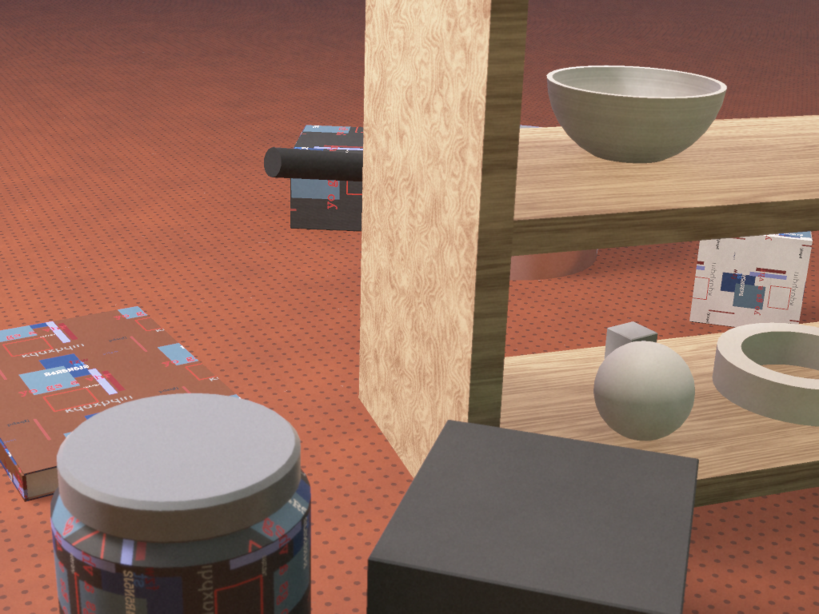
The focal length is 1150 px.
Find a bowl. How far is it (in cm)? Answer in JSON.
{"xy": [633, 117], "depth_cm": 60.3}
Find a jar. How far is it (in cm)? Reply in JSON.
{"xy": [182, 511], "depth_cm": 35.3}
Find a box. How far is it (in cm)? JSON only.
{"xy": [751, 279], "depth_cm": 86.1}
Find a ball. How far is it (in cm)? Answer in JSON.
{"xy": [644, 391], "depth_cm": 63.0}
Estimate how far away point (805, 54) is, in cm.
219.8
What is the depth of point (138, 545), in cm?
35.8
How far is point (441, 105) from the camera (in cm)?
55.3
